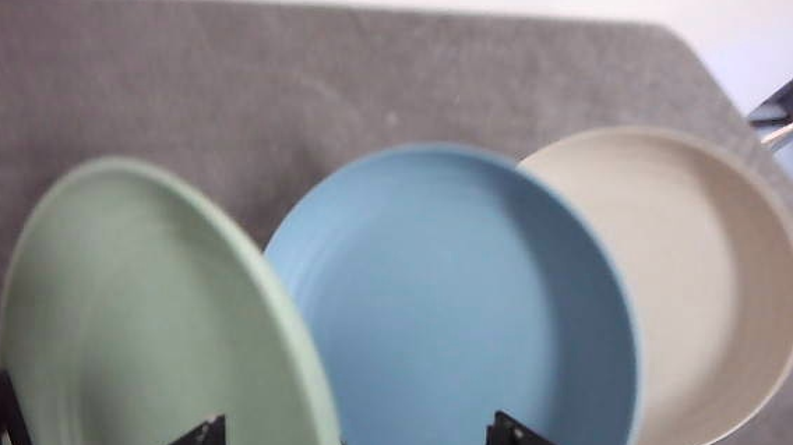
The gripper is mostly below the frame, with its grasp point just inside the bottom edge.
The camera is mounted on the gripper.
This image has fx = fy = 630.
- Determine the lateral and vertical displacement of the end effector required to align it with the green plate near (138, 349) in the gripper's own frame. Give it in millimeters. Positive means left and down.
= (83, 28)
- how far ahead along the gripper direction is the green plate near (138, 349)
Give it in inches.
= 4.2
